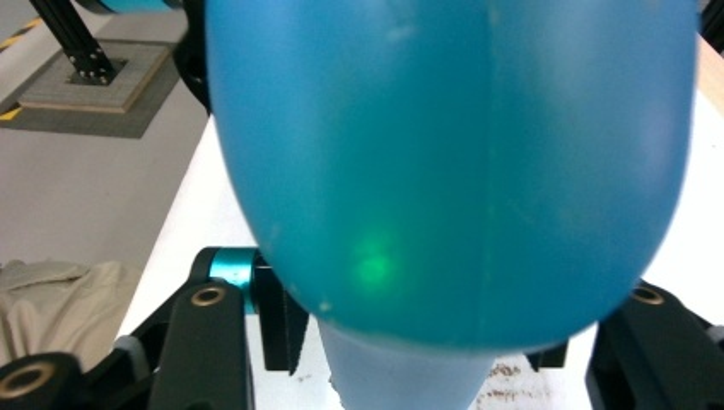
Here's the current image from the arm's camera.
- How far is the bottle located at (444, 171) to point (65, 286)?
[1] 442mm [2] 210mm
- [1]
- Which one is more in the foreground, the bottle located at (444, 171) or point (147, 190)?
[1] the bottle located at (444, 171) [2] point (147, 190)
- [1]
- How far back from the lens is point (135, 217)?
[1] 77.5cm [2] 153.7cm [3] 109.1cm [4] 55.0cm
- [3]
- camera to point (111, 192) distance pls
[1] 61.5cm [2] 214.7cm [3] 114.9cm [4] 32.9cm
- [3]
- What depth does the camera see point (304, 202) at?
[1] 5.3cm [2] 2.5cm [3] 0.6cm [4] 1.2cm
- [1]
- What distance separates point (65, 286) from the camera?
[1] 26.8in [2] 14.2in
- [2]
